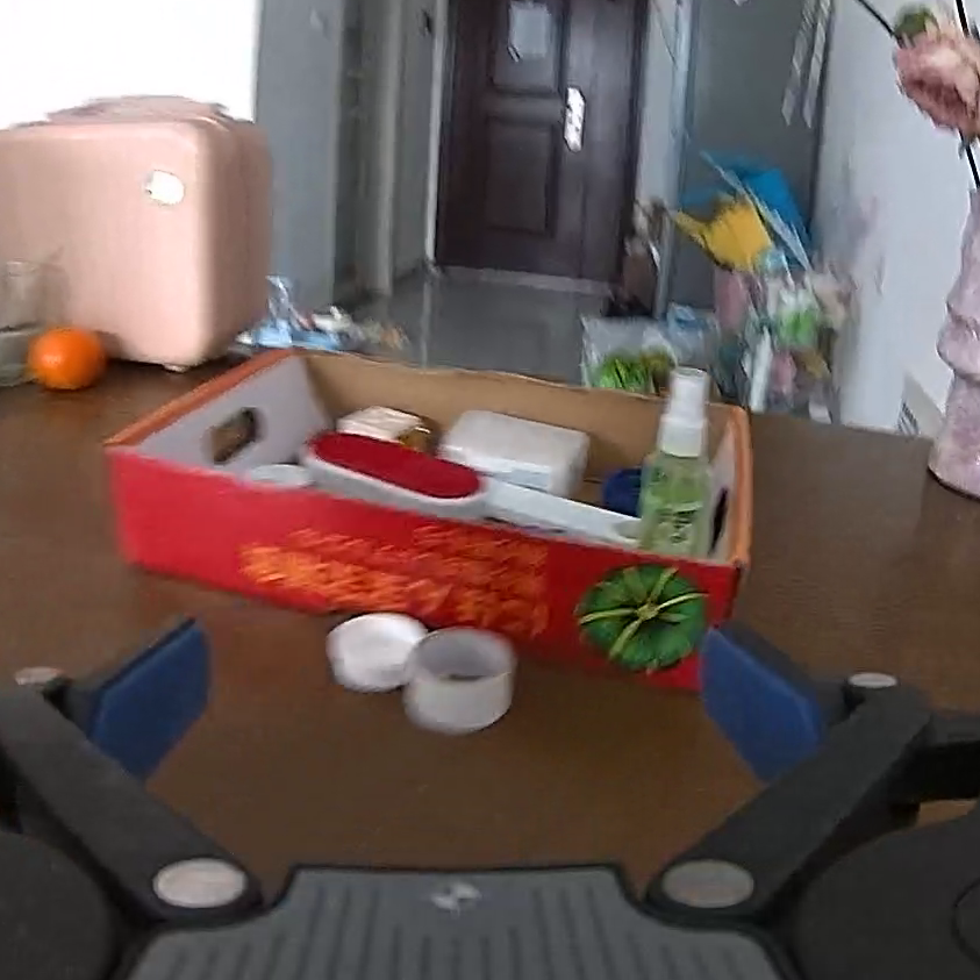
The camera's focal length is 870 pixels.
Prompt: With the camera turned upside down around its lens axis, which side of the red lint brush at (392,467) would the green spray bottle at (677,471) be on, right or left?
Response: left

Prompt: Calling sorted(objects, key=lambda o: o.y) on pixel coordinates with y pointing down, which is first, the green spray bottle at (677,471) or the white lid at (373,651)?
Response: the green spray bottle

